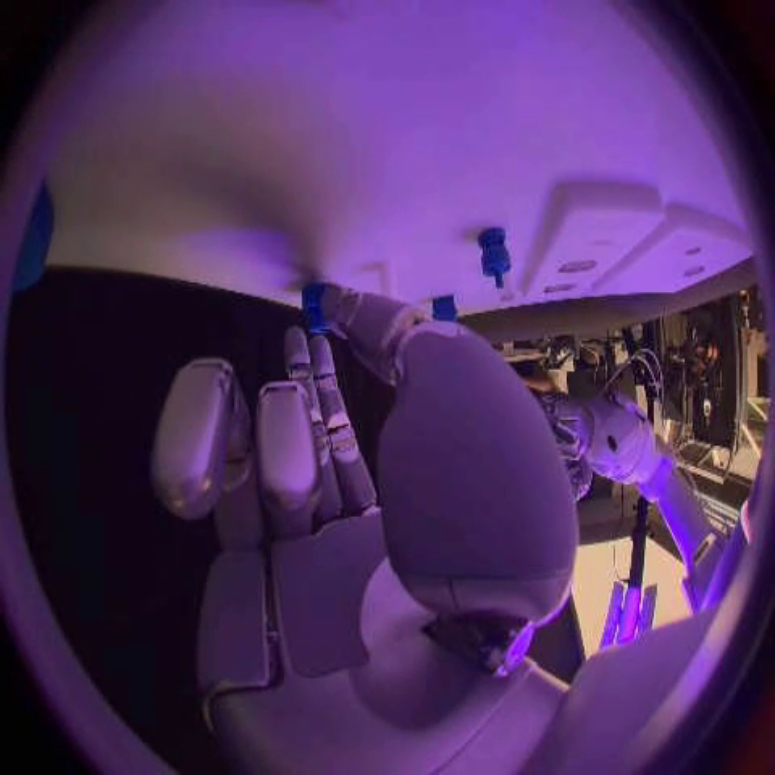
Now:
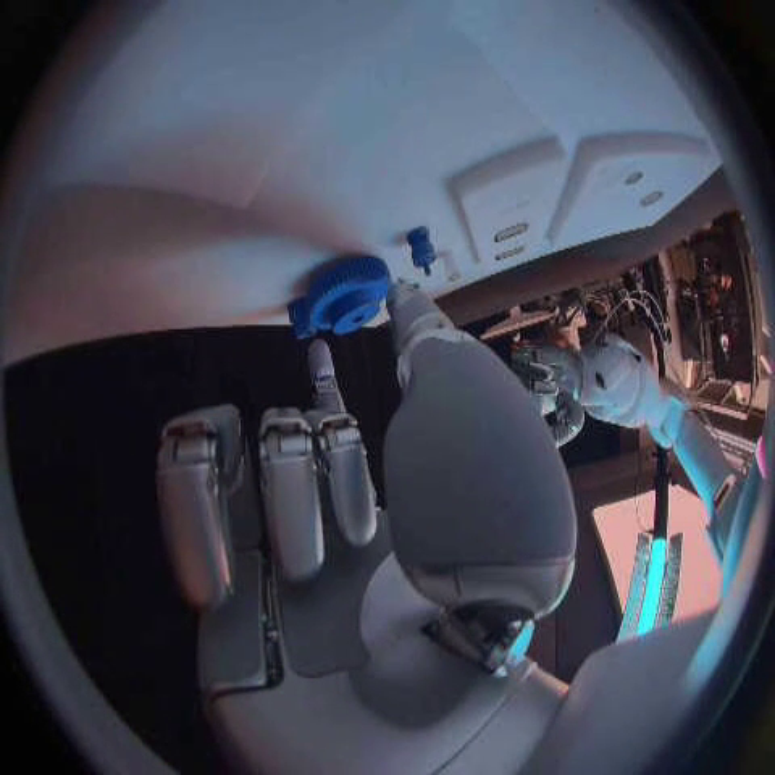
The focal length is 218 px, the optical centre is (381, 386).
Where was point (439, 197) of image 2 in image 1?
[538, 203]
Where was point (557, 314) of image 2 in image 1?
[548, 355]
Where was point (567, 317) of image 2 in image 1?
[558, 360]
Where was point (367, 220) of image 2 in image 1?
[458, 194]
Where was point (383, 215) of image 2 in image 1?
[477, 196]
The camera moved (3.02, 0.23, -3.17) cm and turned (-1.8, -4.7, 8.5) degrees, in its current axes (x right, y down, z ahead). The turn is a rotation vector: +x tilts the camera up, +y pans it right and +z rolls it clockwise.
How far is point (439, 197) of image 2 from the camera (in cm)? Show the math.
Match in image 1: (538, 203)
Lens distortion: too large to triangulate
Depth by eye ≈ 8.6 cm
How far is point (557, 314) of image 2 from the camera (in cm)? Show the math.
Match in image 1: (548, 355)
Lens distortion: too large to triangulate
Depth by eye ≈ 113.9 cm
